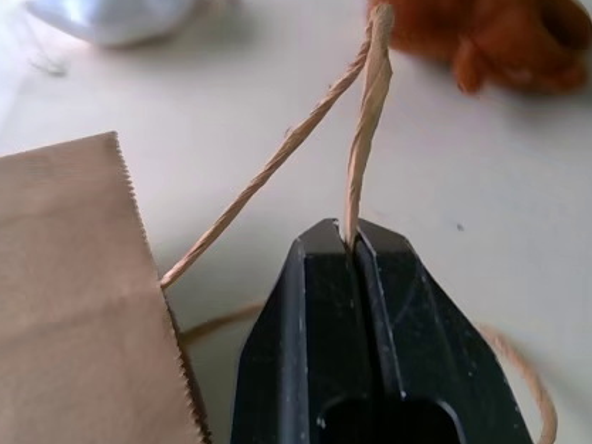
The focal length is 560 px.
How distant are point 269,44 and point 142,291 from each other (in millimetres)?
183

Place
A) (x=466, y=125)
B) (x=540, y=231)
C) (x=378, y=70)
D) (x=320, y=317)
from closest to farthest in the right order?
1. (x=320, y=317)
2. (x=378, y=70)
3. (x=540, y=231)
4. (x=466, y=125)

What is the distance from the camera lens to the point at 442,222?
8.30 inches

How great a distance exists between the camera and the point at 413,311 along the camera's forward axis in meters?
0.069

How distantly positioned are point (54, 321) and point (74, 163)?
0.186ft

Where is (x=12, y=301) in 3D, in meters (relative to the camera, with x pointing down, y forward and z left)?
(0.020, 0.143, 0.072)

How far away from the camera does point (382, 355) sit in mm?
64

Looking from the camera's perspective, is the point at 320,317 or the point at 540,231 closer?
the point at 320,317

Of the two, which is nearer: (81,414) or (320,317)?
(320,317)

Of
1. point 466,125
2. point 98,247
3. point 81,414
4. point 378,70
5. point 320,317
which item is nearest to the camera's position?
point 320,317

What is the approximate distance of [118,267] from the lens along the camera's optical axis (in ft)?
0.497

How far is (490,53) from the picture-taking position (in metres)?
0.231

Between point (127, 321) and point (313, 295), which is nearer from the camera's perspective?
point (313, 295)

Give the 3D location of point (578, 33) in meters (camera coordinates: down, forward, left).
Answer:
(-0.082, 0.240, -0.123)

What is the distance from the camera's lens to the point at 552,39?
23.1 centimetres

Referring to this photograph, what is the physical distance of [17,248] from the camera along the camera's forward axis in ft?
0.508

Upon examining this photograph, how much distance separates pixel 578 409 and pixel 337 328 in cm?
13.1

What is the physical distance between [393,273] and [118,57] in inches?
10.11

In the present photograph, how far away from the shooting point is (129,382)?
0.419 ft

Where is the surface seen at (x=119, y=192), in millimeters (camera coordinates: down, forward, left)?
(-9, 168, 53)

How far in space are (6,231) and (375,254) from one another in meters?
0.123

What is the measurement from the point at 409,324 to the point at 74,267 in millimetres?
111

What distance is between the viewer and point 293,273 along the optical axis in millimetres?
76
